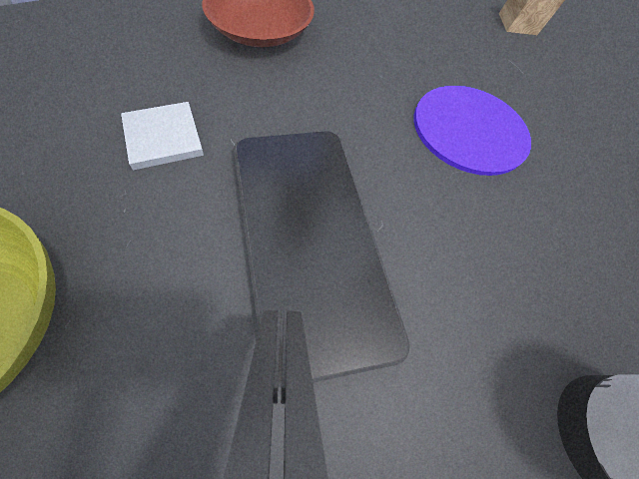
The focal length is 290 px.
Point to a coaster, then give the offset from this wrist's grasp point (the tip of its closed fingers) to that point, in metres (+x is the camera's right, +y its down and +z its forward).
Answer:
(472, 130), offset (0.127, -0.110, 0.130)

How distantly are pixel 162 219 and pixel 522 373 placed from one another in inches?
8.46

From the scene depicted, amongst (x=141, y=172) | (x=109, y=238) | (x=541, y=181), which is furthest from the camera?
(x=541, y=181)

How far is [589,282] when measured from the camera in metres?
0.20

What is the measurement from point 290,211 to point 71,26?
0.829 ft

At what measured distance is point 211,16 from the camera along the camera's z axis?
23.1 centimetres

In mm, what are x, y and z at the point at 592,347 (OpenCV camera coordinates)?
(148, 59, 178)

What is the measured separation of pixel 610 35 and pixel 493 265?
1.076 feet

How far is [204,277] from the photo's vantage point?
0.513 feet

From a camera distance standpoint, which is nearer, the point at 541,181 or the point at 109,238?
the point at 109,238

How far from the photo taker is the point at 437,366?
0.16 m

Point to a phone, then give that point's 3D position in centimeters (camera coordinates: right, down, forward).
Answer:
(317, 252), at (-0.3, 0.7, 16.5)

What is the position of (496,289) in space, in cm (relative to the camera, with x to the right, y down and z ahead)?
(10.2, 2.9, 18.4)

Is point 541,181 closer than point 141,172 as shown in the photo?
No

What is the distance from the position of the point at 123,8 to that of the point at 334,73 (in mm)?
197

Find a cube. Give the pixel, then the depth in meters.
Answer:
[528, 15], 0.299 meters

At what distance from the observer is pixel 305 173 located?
18.8 cm

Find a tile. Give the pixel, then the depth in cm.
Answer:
[160,135], 18.5 cm

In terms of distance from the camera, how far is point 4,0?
1.13 meters

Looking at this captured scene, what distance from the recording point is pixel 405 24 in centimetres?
29.3

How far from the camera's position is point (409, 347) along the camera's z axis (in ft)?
0.53
